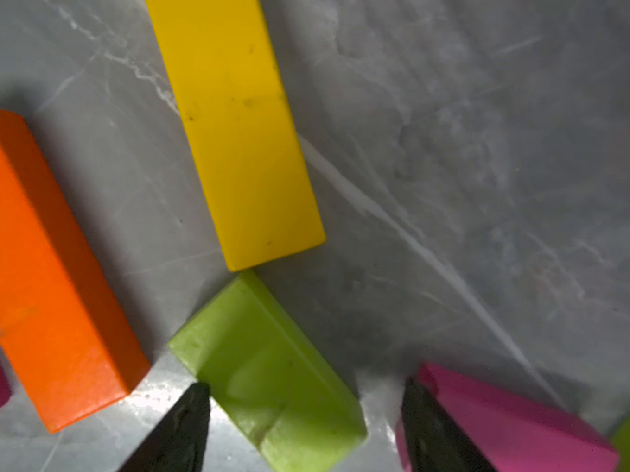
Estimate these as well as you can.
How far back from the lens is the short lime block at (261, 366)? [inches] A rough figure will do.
4 inches
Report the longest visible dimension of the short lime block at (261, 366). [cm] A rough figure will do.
6 centimetres
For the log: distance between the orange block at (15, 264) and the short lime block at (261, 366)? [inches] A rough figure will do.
3 inches
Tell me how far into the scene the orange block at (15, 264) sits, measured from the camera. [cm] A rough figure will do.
9 centimetres
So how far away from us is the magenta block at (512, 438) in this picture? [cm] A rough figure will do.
10 centimetres
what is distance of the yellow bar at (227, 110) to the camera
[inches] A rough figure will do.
3 inches
